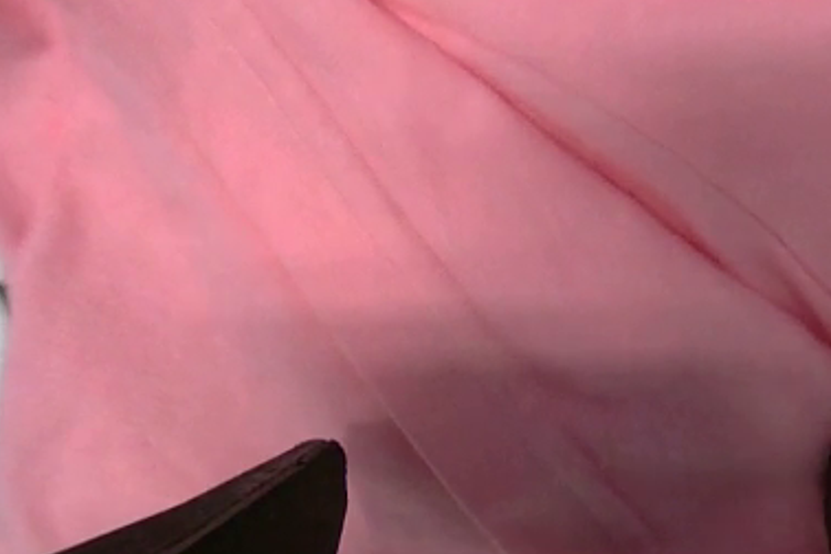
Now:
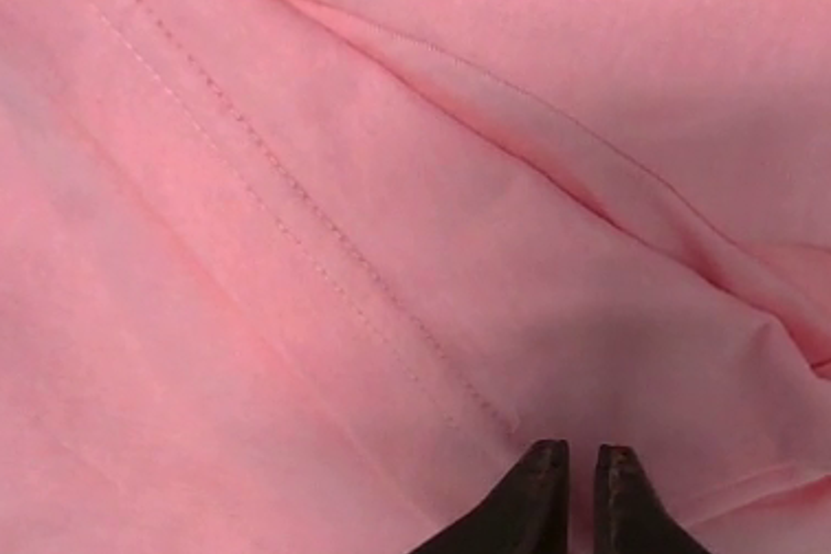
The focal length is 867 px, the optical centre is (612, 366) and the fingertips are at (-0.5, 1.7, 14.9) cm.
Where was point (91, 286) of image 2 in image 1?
[185, 286]
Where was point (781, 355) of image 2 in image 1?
out of view
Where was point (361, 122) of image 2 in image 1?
[462, 141]
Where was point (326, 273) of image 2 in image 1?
[418, 295]
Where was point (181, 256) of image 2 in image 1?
[273, 263]
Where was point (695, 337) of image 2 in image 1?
[785, 385]
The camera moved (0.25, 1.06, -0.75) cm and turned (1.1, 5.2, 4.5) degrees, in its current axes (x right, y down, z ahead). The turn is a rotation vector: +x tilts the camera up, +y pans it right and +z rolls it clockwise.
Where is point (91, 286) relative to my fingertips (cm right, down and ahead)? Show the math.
Match in image 1: (185, 286)
Lens distortion: small
Without the rotation = (185, 286) rotated by (-1.1, -5.2, -4.5) degrees = (78, 338)
Disparity in y = 338 - 286 = 52 px
Pixels from centre = 338 - 366 = -28 px
Depth = (focal length × move down - pixels from centre × move ahead) / disparity = (867 × 1.06 - (-28) × (-0.75)) / 52 = (919.02 - 21) / 52 = 898.02 / 52 = 17.3 cm
Right of the camera = (x - centre x) × depth / focal length = (91 - 612) × 17.3 / 867 = -10.4 cm
Down from the camera = (y - centre y) × depth / focal length = (286 - 366) × 17.3 / 867 = -1.6 cm
From the fingertips = (right, down, depth) - fingertips = (-10.4, -1.6, 17.3) - (-0.5, 1.7, 14.9) = (-9.9, -3.3, 2.4) cm
Would the fingertips close on that exact spot? no
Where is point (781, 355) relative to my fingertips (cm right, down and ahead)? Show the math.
Match in image 1: out of view, so can't triangulate
Depth ≈ 15.4 cm
Right of the camera = (x - centre x) × depth / focal length = (781 - 612) × 15.4 / 867 = 3.0 cm
Down from the camera = (y - centre y) × depth / focal length = (355 - 366) × 15.4 / 867 = -0.2 cm
From the fingertips = (right, down, depth) - fingertips = (3.0, -0.2, 15.4) - (-0.5, 1.7, 14.9) = (3.5, -1.9, 0.5) cm
Would the fingertips close on that exact spot? no
